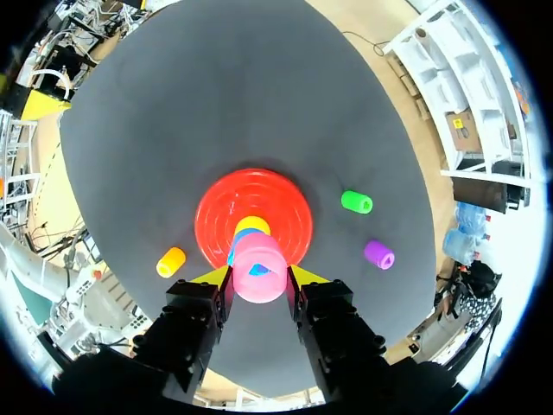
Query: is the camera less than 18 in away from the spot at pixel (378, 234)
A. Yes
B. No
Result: A
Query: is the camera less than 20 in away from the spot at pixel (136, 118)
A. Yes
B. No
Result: A
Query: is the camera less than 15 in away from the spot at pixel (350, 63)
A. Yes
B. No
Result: A
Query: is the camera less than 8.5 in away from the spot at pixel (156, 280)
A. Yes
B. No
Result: B
